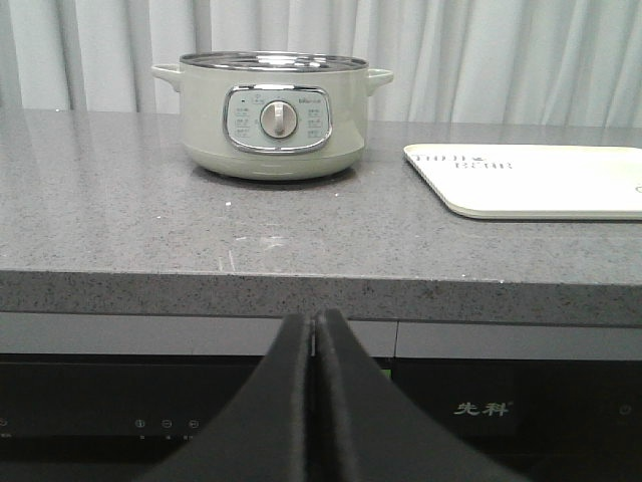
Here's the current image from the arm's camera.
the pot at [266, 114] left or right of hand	left
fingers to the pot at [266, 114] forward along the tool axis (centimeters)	44
